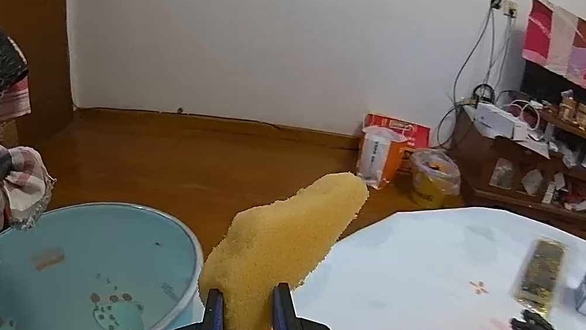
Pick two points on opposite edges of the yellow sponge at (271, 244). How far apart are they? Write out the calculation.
Physical size: about 3.4 cm
Edge pixels: (235, 217), (309, 272)
Apparent size = sqrt((309 - 235)^2 + (272 - 217)^2) = 92 px
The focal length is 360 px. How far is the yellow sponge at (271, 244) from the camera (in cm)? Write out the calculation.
Distance from the camera = focal length * physical size / apparent size = 360 * 3.4 / 92 = 13.3 cm
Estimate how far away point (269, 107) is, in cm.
200.5
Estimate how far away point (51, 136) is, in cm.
197.6
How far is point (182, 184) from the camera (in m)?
1.585
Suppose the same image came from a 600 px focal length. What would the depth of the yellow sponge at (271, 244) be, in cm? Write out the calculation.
Distance from the camera = focal length * physical size / apparent size = 600 * 3.4 / 92 = 22.2 cm
